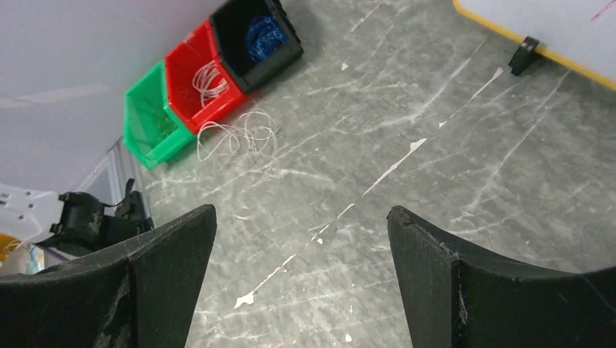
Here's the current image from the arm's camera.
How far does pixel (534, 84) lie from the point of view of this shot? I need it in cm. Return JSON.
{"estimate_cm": 32.8}

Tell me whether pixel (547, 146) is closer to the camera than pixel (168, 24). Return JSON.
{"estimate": true}

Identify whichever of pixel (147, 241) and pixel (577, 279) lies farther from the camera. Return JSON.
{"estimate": "pixel (147, 241)"}

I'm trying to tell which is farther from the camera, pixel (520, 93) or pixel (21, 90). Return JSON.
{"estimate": "pixel (21, 90)"}

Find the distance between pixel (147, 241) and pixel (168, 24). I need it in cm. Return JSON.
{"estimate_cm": 67.4}

